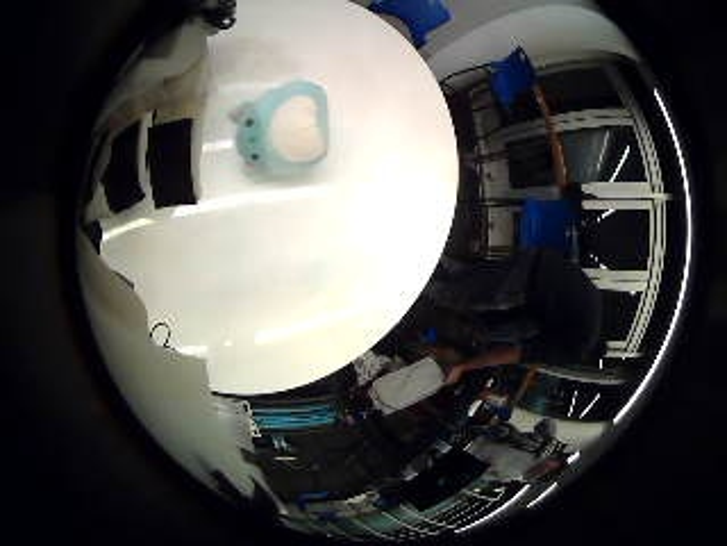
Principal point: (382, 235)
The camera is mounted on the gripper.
Operator: Give me the depth of pixel (248, 253). Use cm.
Robot: 20.4 cm
Operator: Compare the depth of pixel (432, 185) and pixel (314, 217). Which is farther?
Robot: Pixel (432, 185)
Operator: Compute the depth of pixel (278, 315) in camera coordinates. Use cm.
Robot: 22.7 cm
Operator: Where along the depth axis is pixel (505, 171), counting from the camera (cm)?
Robot: 227.1 cm
Operator: Could you estimate how far pixel (469, 135) is from the camera (cm)?
Robot: 202.8 cm
Operator: Tell me the distance between pixel (432, 185) and pixel (314, 217). Use cm.
Robot: 29.5 cm
Operator: What distance separates pixel (487, 169) from the camera (cm)?
Robot: 215.5 cm
